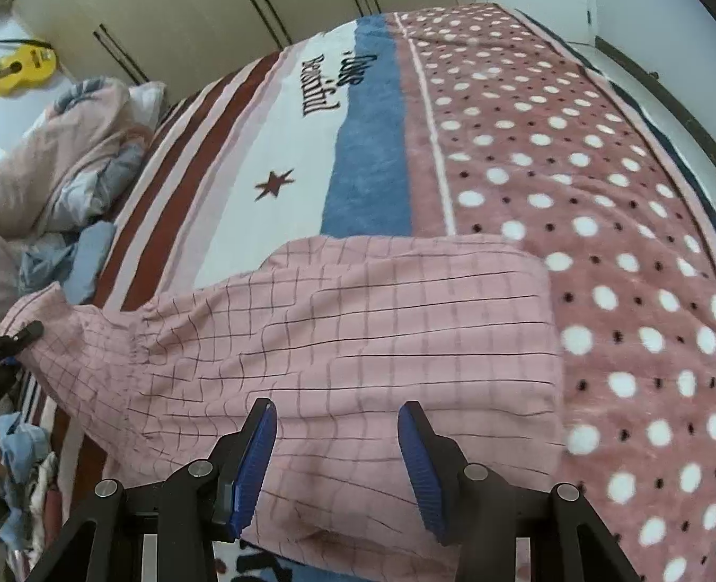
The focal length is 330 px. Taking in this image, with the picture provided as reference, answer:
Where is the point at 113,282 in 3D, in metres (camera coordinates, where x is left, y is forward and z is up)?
(0.365, 0.392, 0.023)

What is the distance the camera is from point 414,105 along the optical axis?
0.344 meters

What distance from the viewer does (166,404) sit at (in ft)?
0.665

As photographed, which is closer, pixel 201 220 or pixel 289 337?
pixel 289 337

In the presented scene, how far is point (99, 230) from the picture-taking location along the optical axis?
46.1 centimetres

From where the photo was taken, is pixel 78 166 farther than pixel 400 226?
Yes

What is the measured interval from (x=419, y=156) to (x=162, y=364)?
290mm

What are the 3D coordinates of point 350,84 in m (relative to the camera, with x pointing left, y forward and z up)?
(0.006, 0.427, 0.318)

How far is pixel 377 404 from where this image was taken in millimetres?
150

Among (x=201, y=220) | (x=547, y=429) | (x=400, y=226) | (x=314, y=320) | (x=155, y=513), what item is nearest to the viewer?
(x=155, y=513)

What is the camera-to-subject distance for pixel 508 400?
132 millimetres

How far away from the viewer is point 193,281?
309 millimetres

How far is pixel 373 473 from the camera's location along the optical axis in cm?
12.9

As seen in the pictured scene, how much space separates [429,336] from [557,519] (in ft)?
0.380

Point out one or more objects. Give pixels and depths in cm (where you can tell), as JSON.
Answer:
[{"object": "yellow guitar", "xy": [5, 78]}, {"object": "bed blanket", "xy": [577, 187], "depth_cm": 22.1}]

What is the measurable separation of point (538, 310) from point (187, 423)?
0.768 feet

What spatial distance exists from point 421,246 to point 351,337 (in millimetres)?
75

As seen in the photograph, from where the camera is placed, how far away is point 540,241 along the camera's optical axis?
0.693 ft
